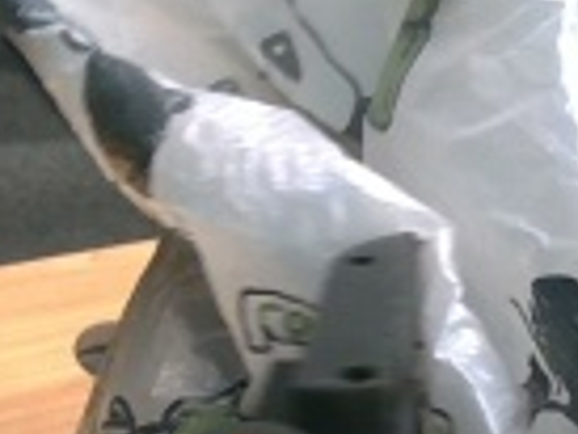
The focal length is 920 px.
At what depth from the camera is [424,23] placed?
133 millimetres

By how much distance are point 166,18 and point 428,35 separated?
0.045m

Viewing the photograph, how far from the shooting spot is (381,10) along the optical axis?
144 millimetres

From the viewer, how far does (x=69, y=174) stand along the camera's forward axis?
1715mm

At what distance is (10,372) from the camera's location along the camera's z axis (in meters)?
0.483

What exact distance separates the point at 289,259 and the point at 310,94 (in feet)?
0.158

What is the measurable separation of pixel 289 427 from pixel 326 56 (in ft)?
0.291

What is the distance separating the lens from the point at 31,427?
459 millimetres

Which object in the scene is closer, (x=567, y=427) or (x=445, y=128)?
(x=567, y=427)

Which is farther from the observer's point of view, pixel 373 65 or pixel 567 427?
pixel 373 65

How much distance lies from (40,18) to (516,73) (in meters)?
0.068

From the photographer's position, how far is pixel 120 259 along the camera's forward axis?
0.580 metres

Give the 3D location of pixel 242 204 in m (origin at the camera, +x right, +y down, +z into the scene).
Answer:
(-0.005, -0.001, 0.116)

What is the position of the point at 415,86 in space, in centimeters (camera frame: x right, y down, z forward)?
(1.8, -1.9, 13.1)

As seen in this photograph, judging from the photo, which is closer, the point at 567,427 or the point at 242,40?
the point at 567,427

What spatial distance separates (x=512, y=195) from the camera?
0.105 metres

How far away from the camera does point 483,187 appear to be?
0.110m

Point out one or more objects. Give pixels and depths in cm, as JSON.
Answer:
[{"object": "plastic bag", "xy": [428, 10], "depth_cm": 13.3}]
